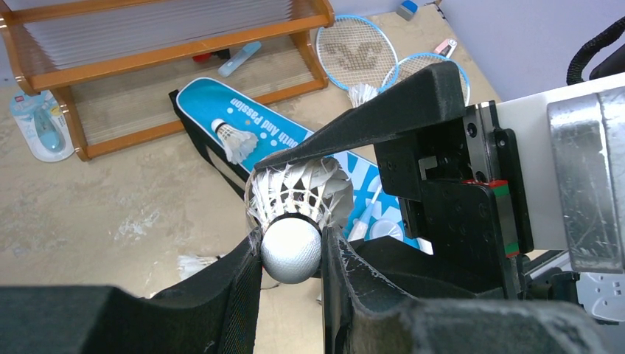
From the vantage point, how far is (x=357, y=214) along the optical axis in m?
0.609

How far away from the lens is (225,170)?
592 millimetres

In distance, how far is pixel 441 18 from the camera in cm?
89.3

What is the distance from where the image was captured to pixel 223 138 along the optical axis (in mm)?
559

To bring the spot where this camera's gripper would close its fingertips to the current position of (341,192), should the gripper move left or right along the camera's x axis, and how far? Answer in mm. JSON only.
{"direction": "right", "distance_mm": 21}

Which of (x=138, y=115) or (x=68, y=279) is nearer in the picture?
(x=68, y=279)

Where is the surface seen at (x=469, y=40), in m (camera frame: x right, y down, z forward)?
(0.435, -0.400, 0.900)

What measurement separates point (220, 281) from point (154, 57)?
20.05 inches

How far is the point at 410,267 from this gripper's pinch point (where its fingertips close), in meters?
0.054

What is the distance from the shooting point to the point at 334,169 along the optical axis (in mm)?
177

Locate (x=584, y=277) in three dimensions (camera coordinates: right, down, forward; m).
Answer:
(0.388, 0.141, 0.454)

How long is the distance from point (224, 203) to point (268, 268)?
0.479 meters

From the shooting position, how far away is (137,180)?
56.6 centimetres

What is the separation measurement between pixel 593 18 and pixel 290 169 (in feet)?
2.608

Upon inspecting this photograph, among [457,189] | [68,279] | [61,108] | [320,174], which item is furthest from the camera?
[61,108]

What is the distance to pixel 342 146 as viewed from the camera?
0.156 m

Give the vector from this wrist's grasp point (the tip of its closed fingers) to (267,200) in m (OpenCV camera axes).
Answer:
(-0.018, -0.014, 0.013)

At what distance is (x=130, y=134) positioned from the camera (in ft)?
1.888

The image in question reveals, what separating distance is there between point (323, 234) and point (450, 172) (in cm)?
7.1

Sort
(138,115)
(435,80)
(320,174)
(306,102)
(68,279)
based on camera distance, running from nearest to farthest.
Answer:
(435,80) → (320,174) → (68,279) → (138,115) → (306,102)

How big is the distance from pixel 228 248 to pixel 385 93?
482 millimetres

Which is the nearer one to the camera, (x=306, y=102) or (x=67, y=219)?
(x=67, y=219)

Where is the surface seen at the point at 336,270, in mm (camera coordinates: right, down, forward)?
(6, 28, 98)

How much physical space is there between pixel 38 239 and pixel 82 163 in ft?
0.458

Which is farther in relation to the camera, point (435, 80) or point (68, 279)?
point (68, 279)

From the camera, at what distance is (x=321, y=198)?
16.1cm

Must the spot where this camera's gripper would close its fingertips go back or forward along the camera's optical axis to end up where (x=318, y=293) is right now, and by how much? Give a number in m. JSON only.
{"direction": "forward", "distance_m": 0.406}
